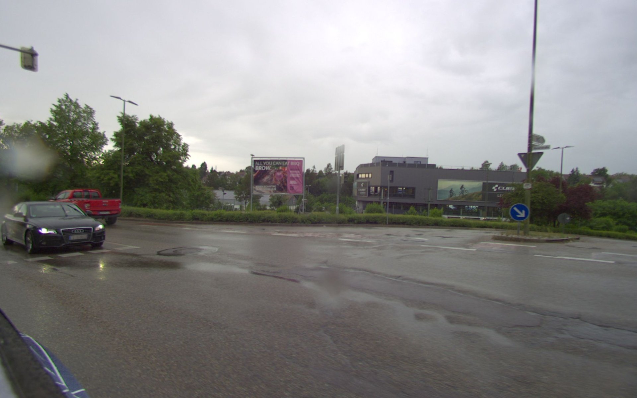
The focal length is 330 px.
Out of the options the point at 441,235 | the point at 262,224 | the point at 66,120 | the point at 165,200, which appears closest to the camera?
the point at 441,235

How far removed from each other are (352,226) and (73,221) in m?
13.0

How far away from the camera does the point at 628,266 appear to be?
6735 millimetres

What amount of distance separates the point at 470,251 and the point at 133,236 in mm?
12110

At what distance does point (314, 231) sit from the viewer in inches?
600

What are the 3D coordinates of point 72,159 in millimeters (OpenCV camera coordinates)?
(-19371, -2971, 26566)

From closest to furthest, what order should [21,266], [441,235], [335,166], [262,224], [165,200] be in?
[21,266] → [441,235] → [262,224] → [335,166] → [165,200]

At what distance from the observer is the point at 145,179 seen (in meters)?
24.9

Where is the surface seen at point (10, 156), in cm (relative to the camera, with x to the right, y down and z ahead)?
(-2896, -389, 3159)

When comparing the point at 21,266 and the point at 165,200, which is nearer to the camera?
the point at 21,266

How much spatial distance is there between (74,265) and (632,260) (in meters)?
14.2

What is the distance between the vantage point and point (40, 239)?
349 inches

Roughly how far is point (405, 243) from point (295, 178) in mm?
10449

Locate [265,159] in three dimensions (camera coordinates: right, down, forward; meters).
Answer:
(-2.87, -2.28, 20.00)

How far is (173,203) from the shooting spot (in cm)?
2631

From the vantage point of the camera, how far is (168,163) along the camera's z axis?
1021 inches

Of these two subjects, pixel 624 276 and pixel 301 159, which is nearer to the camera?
pixel 624 276

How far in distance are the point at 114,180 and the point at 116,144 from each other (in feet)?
11.8

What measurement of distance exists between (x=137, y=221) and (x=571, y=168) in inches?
859

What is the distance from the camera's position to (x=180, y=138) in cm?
2830

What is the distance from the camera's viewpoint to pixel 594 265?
22.9 ft

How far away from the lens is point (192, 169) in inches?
1142

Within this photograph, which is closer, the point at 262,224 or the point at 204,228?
the point at 204,228
